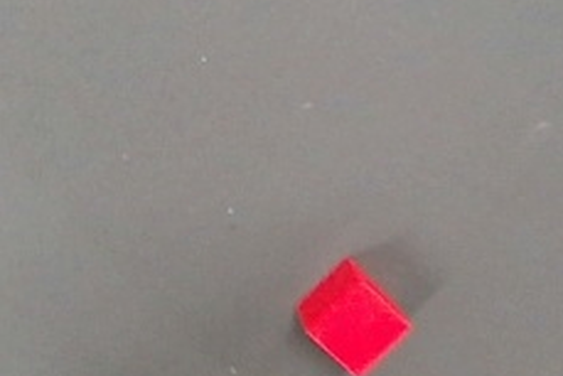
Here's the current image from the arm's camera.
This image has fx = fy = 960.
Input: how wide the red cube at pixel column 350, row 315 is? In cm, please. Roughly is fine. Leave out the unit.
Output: 4
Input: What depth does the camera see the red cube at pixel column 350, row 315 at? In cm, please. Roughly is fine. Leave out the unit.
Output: 44
